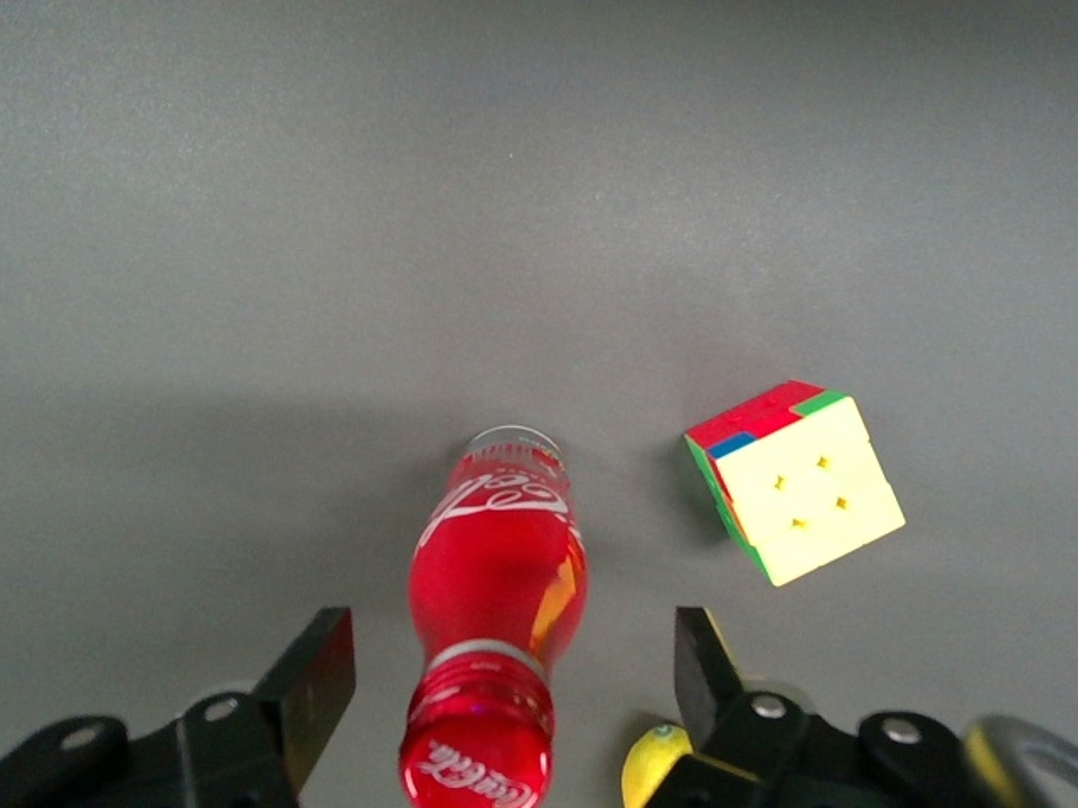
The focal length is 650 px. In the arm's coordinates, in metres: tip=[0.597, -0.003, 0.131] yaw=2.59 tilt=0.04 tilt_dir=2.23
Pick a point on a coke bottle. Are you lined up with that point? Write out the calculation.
Coke bottle: at (497, 632)
Where the gripper would land: (505, 627)
Gap right in the image ≈ -0.001 m
Gap up in the image ≈ 0.005 m
Image right, in the arm's axes = (cos(yaw), sin(yaw)) = (cos(2.59), sin(2.59)) = (-0.852, 0.524)
Image up, in the arm's axes = (-sin(yaw), cos(yaw)) = (-0.524, -0.852)
Move = gap right · image right + gap up · image up = -0.001 · (-0.852, 0.524) + 0.005 · (-0.524, -0.852) = (-0.002, -0.005) m
Target = tip + move = (0.597, -0.003) + (-0.002, -0.005) = (0.595, -0.008) m
Distance to move = √((-0.002)² + (-0.005)²) = 0.005 m
Lined up (within 0.02 m)? 0.005 < 0.02, so yes
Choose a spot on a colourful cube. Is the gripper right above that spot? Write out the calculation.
Colourful cube: at (795, 482)
Where the gripper would land: (505, 627)
Gap right in the image ≈ 0.106 m
Gap up in the image ≈ 0.010 m
Image right, in the arm's axes = (cos(yaw), sin(yaw)) = (cos(2.59), sin(2.59)) = (-0.852, 0.524)
Image up, in the arm's axes = (-sin(yaw), cos(yaw)) = (-0.524, -0.852)
Move = gap right · image right + gap up · image up = 0.106 · (-0.852, 0.524) + 0.010 · (-0.524, -0.852) = (-0.096, 0.047) m
Target = tip + move = (0.597, -0.003) + (-0.096, 0.047) = (0.501, 0.044) m
Distance to move = √((-0.096)² + 0.047²) = 0.107 m
Lined up (within 0.02 m)? 0.107 ≥ 0.02, so no
